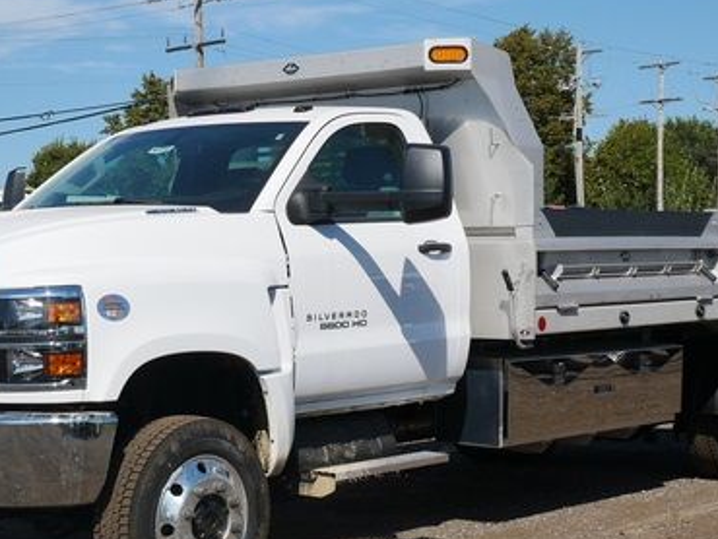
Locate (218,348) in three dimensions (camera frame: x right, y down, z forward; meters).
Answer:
(-0.60, 0.33, 6.64)

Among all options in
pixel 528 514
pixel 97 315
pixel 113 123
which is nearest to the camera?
pixel 97 315

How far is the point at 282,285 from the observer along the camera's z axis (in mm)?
7077

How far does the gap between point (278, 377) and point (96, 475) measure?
1085 millimetres

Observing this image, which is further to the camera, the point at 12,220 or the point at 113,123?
the point at 113,123

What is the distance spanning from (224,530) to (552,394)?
2.57m

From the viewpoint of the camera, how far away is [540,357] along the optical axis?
8544mm

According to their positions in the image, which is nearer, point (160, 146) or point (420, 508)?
point (160, 146)

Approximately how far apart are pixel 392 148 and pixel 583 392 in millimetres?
1879

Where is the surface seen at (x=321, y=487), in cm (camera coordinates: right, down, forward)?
(-18, 103, 730)

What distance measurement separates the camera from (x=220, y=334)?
666cm

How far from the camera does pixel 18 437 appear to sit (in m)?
6.09

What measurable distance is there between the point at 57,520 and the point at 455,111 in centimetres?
319

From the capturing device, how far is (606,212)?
8.91m

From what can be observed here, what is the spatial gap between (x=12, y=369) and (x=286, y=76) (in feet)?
11.1

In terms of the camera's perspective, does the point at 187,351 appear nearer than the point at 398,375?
Yes

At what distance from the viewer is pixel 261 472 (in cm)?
684

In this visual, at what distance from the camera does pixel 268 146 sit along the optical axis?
7.65 meters

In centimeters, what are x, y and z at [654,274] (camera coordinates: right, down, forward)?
(175, 3, 930)

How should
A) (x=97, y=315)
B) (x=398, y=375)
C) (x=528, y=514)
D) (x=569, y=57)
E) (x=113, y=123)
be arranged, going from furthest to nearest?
(x=569, y=57), (x=113, y=123), (x=528, y=514), (x=398, y=375), (x=97, y=315)

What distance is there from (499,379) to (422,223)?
38.2 inches

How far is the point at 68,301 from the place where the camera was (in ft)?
20.2

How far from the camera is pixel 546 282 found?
836 cm
